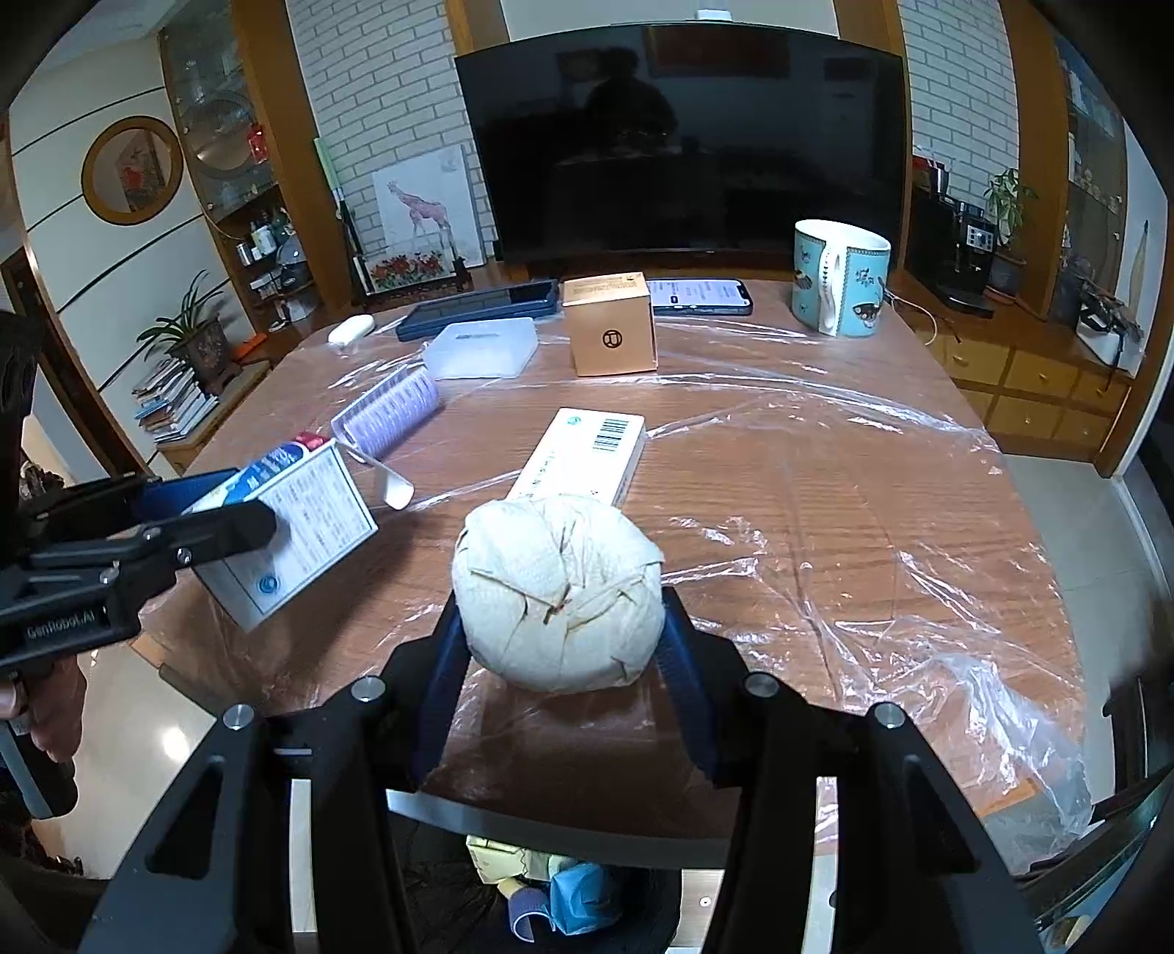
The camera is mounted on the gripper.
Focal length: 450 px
Question: Moving the phone seen at x=701, y=295 so it sits at the flat white box seen at x=587, y=455: farther from the camera, or closer to the camera?
(A) farther (B) closer
Answer: (B) closer

Question: Suppose the fingers open to 40 millimetres. Is the cardboard cube seen at x=609, y=323 too wide to slip between them?
(A) Yes (B) No
Answer: (A) Yes

Question: Is the mug seen at x=840, y=279 to the left or right of the flat white box seen at x=587, y=455 in the image?
(A) left (B) right
Answer: (B) right

Question: Quick one: in the image, is the flat white box seen at x=587, y=455 down or up from the mug seen at x=840, y=279?
(A) up (B) down
Answer: (B) down

Question: Which is it for the flat white box seen at x=587, y=455 to reach the tablet seen at x=477, y=304: farther from the camera, or closer to it?
(A) farther (B) closer
Answer: (A) farther

Question: The cardboard cube seen at x=609, y=323 stays put; if you carried the ribbed plastic roller seen at x=389, y=411 there, would you move it right or left across the image?
(A) left (B) right
Answer: (B) right

Question: Which way must the mug seen at x=840, y=279 move to reach the tablet seen at x=477, y=304, left or right?
(A) left (B) right
Answer: (A) left

Question: Someone wants to drag the phone seen at x=701, y=295 to the ribbed plastic roller seen at x=389, y=411. Do they drag it right or left in the picture?
(A) right (B) left
Answer: (B) left

